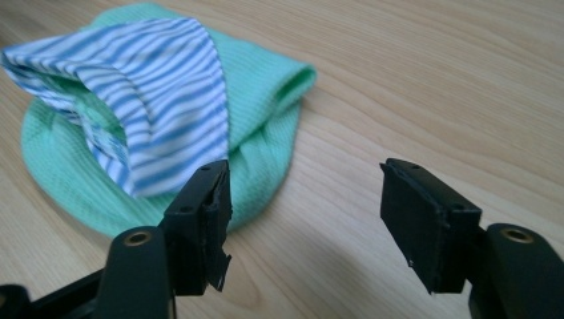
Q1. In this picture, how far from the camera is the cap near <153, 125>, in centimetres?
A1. 14.2cm

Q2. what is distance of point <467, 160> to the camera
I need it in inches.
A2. 6.0in

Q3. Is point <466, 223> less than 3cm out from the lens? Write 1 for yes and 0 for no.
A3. 0

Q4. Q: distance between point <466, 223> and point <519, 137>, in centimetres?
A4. 12.9cm

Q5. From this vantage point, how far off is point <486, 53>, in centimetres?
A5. 19.4cm

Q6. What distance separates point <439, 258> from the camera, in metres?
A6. 0.069m

